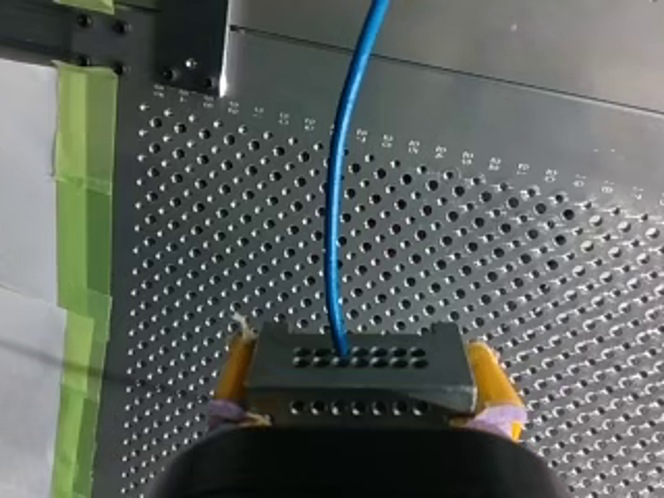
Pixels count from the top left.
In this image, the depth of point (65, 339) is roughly 58.4cm.
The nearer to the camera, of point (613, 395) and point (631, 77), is point (631, 77).
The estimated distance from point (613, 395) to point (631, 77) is 24.2cm.
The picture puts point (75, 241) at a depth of 54.6cm.
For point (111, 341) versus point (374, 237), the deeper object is point (111, 341).
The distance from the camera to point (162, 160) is 50.4cm.
